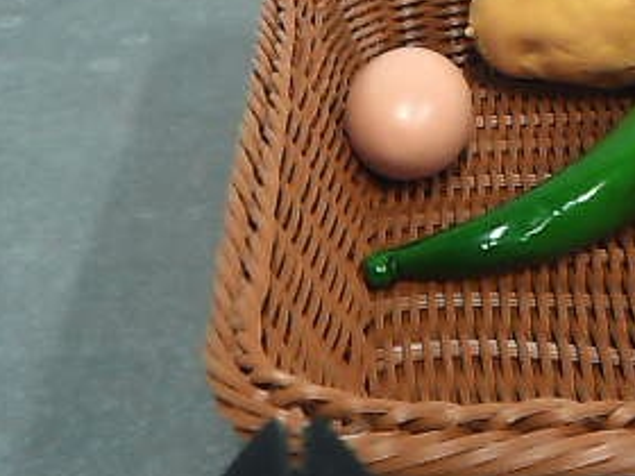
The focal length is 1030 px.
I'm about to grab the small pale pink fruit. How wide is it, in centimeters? 4.3 cm
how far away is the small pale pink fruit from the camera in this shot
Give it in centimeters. 33.7 cm
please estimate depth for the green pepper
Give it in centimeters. 30.9 cm
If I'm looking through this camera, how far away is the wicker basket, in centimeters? 19.2 cm
